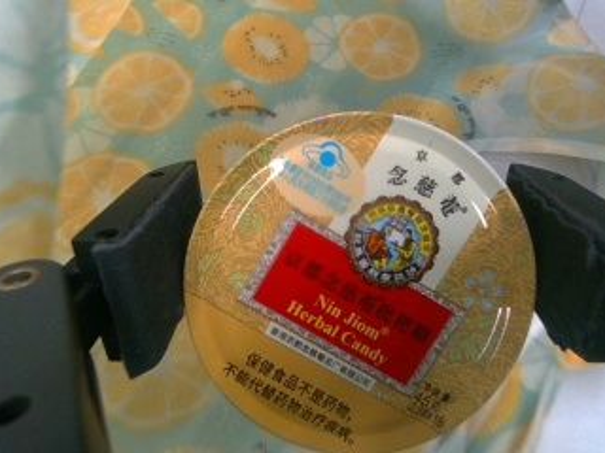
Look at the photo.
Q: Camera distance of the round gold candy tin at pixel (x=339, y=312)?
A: 7.4 centimetres
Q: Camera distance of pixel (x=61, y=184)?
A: 19.1 centimetres
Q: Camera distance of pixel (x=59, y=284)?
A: 6.8 centimetres
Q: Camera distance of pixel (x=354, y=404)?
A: 7.5 centimetres
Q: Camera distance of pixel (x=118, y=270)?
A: 7.0 centimetres
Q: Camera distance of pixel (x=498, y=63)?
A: 22.4 centimetres
